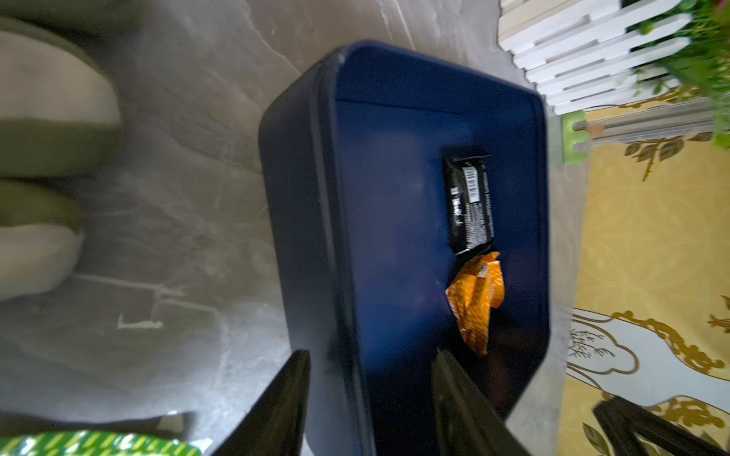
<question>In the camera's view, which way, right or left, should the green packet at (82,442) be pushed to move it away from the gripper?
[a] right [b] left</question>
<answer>b</answer>
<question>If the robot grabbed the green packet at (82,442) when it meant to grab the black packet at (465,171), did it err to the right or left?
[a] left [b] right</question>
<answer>a</answer>
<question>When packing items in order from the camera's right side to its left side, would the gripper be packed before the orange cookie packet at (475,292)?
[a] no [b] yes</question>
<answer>a</answer>
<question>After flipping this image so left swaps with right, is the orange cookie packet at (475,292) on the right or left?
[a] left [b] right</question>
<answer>a</answer>
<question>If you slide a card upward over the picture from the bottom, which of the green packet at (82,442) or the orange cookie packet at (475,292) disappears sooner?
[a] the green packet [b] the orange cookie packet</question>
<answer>a</answer>
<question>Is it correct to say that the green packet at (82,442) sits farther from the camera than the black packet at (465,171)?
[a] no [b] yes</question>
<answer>a</answer>
